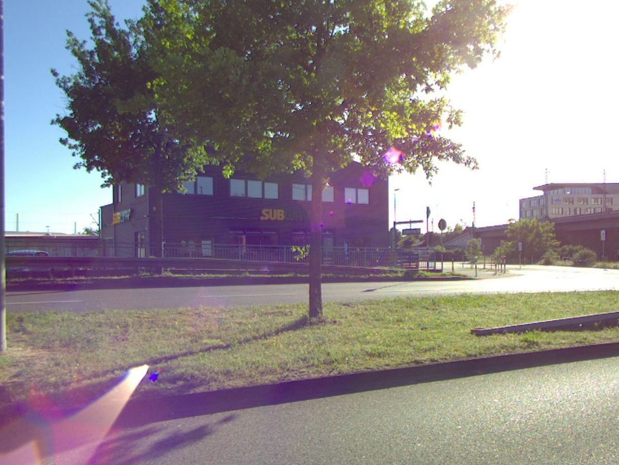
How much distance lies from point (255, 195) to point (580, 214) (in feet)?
210

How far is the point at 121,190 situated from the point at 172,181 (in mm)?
15643

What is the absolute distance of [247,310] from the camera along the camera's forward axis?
962 cm

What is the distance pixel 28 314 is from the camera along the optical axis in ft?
25.8

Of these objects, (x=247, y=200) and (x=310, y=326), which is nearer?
(x=310, y=326)

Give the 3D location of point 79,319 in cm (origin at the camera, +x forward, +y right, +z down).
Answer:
(799, -368, 133)

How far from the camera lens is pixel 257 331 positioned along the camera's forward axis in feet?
24.9

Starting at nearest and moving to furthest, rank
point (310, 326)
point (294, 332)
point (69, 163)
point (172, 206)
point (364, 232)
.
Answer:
1. point (294, 332)
2. point (310, 326)
3. point (69, 163)
4. point (172, 206)
5. point (364, 232)

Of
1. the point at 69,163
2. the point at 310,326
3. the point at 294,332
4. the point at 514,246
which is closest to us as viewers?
the point at 294,332

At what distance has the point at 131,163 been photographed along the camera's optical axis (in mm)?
17233

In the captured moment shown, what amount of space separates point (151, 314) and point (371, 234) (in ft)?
96.2

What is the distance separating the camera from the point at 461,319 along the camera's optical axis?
30.7 feet

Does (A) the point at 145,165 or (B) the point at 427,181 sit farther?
(A) the point at 145,165

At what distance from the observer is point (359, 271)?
2099cm

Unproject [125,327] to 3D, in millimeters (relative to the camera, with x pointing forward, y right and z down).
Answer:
(7825, -2860, 1418)

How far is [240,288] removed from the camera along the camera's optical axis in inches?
598

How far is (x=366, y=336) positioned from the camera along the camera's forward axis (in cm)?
726

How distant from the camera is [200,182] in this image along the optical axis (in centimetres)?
2977

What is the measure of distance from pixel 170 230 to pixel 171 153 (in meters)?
10.4

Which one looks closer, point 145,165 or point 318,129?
point 318,129

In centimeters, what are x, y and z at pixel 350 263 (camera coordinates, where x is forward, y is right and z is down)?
(2475, 198, 144)

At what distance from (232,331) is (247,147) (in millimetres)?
2788

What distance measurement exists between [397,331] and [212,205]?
23.6m
